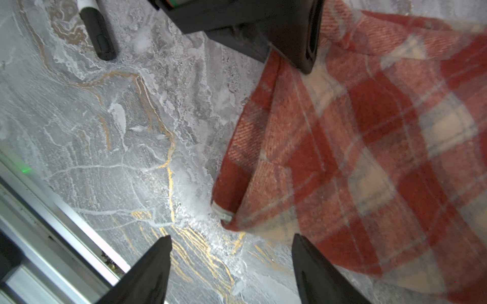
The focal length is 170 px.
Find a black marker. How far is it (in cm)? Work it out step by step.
Position in the image: (97, 34)
Edges: (87, 33), (105, 25)
Span in the image = sqrt((105 - 87)^2 + (33 - 25)^2) = 20 px
Actual span: about 1.6 cm
Distance = focal length * actual span / span in the image = 170 * 1.6 / 20 = 13.6 cm
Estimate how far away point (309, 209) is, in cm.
14.4
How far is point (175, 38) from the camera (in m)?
0.160
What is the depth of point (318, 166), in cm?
14.4
